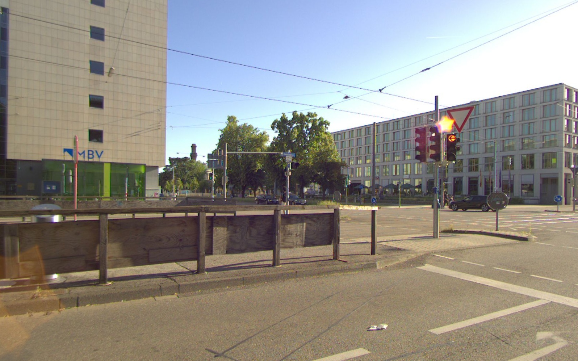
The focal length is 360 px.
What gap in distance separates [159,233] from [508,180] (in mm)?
82585

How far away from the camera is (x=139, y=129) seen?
37350 millimetres

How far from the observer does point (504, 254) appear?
8736 mm

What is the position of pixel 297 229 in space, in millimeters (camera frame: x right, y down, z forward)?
(146, 894, 6757)

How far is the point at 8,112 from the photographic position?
103 feet

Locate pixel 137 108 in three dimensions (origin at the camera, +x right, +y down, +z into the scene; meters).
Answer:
(-16.07, -7.34, 37.29)

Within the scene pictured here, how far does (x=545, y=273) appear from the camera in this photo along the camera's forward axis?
6898 millimetres

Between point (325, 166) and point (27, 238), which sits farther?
point (325, 166)

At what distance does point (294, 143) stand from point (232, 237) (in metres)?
63.2

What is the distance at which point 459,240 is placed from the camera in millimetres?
10447

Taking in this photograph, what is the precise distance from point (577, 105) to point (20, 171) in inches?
3797

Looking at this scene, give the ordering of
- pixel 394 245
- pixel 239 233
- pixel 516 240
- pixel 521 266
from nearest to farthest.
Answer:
pixel 239 233 → pixel 521 266 → pixel 394 245 → pixel 516 240

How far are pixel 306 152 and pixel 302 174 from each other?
12.1ft

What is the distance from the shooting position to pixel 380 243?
386 inches

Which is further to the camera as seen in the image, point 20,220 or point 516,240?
point 516,240

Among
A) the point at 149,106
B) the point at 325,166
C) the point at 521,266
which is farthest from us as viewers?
the point at 325,166

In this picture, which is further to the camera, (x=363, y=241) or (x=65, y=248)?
(x=363, y=241)

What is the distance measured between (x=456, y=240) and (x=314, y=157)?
4866 cm

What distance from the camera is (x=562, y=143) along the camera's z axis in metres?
72.9

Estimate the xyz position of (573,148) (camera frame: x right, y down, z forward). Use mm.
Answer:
(57992, -6205, 75622)

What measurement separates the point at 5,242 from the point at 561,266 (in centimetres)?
977

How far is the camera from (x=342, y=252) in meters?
7.80

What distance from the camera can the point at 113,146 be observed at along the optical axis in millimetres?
35940
